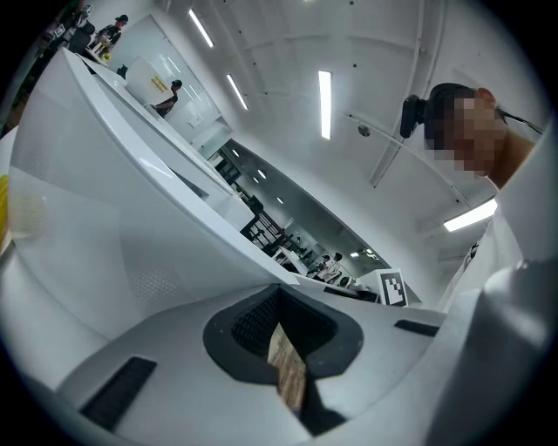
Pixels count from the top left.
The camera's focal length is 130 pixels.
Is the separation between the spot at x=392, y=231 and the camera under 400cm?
Yes
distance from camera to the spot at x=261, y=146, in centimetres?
406.5cm
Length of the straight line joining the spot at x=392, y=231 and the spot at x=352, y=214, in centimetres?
113.8cm
